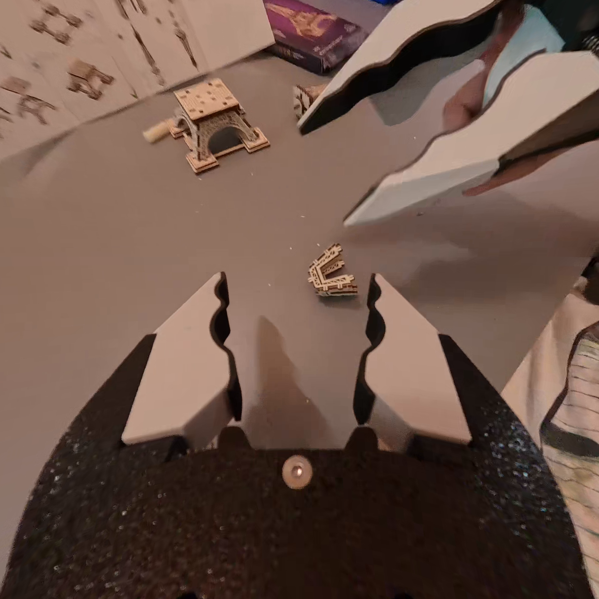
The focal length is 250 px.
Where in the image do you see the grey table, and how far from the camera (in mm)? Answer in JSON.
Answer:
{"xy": [129, 259], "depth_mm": 213}

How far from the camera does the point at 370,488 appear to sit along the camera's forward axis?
0.05m

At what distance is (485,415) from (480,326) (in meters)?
0.16

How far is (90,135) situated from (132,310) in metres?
0.21

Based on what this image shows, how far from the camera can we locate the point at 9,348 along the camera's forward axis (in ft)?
0.60

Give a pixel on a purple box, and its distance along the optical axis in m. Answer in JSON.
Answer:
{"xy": [314, 32], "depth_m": 0.312}

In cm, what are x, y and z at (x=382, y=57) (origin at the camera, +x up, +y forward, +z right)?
(11.0, 11.5, 3.8)

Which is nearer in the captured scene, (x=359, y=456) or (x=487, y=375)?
(x=359, y=456)

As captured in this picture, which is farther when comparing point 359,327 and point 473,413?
point 359,327

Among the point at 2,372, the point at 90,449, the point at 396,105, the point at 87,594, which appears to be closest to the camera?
the point at 87,594

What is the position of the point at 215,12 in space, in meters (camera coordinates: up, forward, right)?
(0.323, 0.283, -0.094)

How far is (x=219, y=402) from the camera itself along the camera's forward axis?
0.222ft

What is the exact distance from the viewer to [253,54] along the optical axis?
1.061 feet

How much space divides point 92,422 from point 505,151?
0.16 m

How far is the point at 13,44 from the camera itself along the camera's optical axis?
0.22 metres

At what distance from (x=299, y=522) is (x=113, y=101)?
39.7 cm

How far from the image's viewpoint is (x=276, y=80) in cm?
30.5

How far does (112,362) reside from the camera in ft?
0.60

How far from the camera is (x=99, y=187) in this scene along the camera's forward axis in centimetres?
24.0
